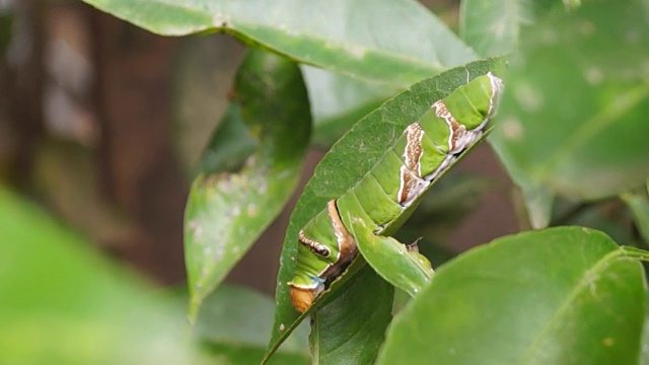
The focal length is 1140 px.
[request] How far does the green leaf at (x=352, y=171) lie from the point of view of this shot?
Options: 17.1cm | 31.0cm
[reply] 17.1cm
